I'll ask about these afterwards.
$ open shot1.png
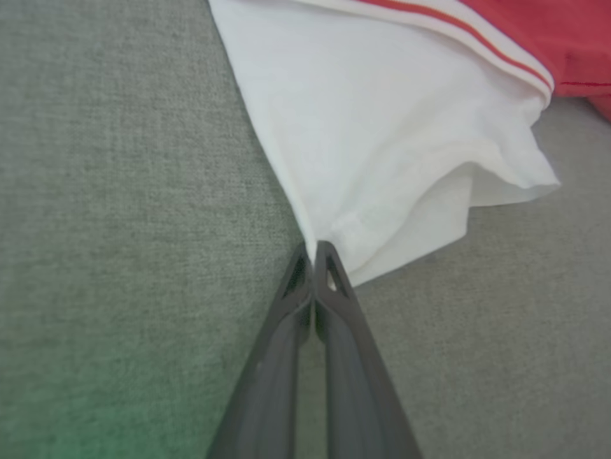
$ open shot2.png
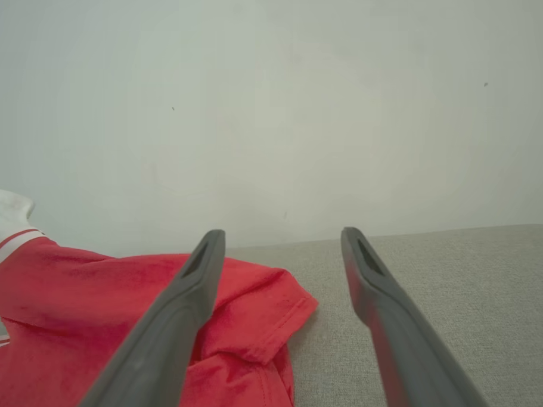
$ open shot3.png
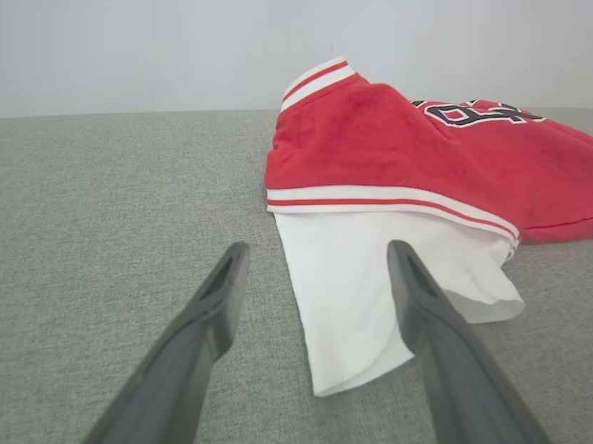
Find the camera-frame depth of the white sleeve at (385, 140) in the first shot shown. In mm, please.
122
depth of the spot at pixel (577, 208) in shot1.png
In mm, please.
158
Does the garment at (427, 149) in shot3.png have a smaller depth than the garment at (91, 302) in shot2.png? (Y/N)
Y
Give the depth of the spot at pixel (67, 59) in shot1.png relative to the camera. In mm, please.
91
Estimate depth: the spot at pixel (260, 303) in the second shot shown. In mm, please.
263
